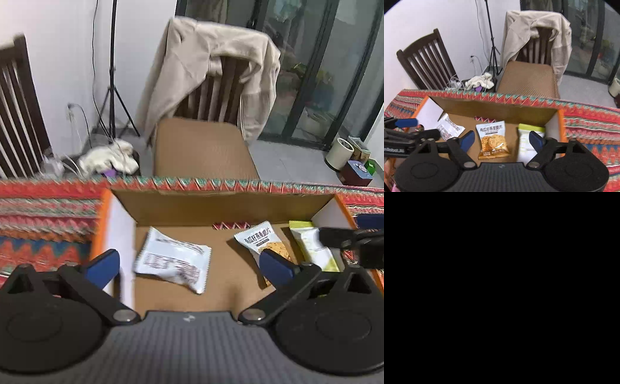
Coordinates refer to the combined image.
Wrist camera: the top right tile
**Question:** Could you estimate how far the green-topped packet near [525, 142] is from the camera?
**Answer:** Roughly 20 cm.

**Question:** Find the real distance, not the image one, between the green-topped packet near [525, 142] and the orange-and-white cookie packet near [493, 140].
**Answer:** About 6 cm.

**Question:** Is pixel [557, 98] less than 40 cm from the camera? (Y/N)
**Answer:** N

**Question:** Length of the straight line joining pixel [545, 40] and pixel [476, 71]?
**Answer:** The distance is about 98 cm.

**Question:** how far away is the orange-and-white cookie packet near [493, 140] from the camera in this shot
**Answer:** 22 cm from the camera.

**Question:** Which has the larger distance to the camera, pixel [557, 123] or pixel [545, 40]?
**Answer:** pixel [545, 40]

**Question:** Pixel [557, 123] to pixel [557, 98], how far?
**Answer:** I get 55 cm.

